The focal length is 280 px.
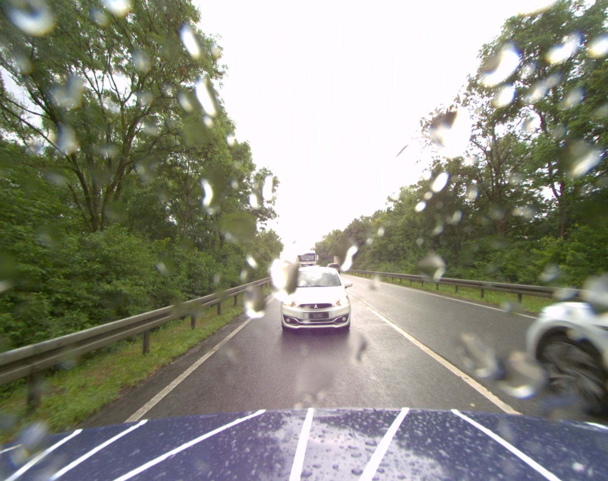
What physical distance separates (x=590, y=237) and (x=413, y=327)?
7.22 metres

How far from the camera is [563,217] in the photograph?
13.1 meters

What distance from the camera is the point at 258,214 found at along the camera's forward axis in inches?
898

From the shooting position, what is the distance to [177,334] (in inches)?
276

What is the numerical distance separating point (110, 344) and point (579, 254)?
44.1ft

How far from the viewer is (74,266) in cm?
604

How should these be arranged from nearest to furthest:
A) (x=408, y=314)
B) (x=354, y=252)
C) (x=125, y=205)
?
1. (x=408, y=314)
2. (x=125, y=205)
3. (x=354, y=252)

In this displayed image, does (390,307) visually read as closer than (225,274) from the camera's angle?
Yes

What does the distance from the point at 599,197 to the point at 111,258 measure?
49.4 feet

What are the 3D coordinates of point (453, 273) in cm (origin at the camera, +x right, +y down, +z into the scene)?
(1051, 231, 1907)

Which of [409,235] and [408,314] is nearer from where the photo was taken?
[408,314]

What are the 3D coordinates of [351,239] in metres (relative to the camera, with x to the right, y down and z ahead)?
(9.73, -0.13, 55.71)

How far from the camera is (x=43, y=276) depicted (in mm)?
5237

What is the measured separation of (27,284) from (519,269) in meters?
16.9

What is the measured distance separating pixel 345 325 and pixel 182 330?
4.65 m

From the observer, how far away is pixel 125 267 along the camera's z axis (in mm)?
7417

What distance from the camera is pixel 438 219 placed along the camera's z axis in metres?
19.3

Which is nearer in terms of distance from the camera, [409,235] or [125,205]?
[125,205]

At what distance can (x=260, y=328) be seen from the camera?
24.1 feet

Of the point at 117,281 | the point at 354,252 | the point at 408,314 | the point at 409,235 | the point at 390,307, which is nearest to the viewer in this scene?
the point at 117,281

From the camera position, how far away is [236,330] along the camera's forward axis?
23.7 ft

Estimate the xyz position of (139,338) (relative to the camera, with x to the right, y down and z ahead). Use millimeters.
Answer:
(-2678, 1601, 4500)

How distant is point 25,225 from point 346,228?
55.1 m
